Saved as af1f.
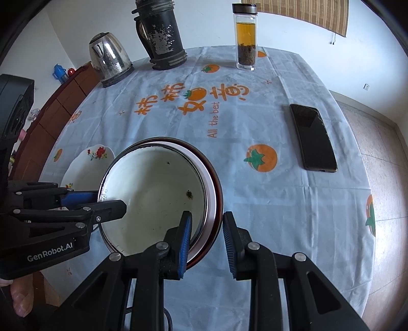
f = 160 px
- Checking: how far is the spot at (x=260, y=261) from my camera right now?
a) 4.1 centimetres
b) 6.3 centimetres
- b) 6.3 centimetres
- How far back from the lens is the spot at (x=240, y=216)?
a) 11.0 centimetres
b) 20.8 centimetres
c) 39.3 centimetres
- b) 20.8 centimetres
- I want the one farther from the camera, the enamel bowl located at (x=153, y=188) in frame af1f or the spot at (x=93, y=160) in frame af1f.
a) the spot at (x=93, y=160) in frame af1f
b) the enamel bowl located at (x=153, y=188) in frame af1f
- a) the spot at (x=93, y=160) in frame af1f
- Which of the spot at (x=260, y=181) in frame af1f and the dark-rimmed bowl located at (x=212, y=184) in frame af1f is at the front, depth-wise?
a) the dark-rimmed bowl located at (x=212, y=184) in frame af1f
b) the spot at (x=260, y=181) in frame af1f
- a) the dark-rimmed bowl located at (x=212, y=184) in frame af1f
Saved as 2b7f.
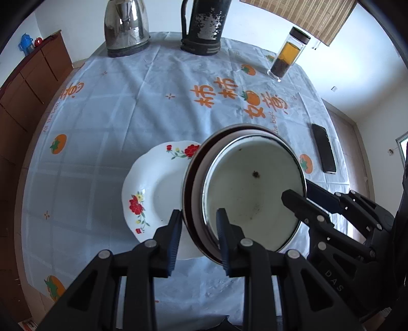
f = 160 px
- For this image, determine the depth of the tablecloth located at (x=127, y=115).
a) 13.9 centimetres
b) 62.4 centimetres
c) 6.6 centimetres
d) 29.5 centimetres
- d) 29.5 centimetres
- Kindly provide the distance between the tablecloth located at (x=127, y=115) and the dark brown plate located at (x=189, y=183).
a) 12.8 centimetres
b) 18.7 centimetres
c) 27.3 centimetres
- c) 27.3 centimetres
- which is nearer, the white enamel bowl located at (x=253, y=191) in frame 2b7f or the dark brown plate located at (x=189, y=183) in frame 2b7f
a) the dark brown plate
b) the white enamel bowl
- a) the dark brown plate
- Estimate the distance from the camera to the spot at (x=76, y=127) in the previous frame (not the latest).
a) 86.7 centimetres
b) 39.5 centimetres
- b) 39.5 centimetres
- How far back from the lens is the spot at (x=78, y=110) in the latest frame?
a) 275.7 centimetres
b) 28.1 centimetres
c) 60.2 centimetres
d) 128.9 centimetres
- b) 28.1 centimetres
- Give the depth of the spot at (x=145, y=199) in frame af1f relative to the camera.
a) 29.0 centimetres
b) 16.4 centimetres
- b) 16.4 centimetres
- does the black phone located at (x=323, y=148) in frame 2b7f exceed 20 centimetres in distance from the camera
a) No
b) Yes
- b) Yes
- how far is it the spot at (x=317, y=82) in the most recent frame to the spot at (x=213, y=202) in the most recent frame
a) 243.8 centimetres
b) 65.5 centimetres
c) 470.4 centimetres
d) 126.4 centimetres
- a) 243.8 centimetres
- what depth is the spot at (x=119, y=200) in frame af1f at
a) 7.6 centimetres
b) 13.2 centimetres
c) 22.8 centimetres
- b) 13.2 centimetres
